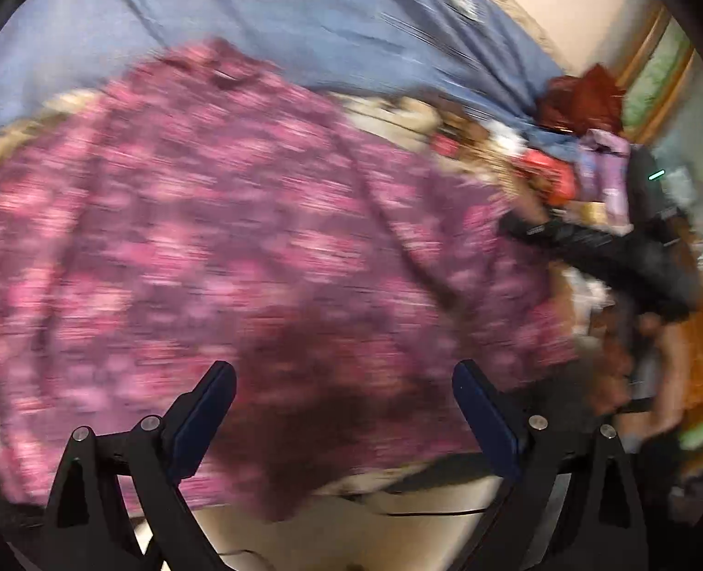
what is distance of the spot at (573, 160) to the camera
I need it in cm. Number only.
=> 49.2
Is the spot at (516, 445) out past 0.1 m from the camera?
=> nope
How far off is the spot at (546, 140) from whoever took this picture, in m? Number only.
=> 0.519
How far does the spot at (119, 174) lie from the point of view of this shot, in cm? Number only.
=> 19.0
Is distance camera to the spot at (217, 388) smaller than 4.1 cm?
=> nope
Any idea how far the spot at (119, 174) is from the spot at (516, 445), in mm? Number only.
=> 339
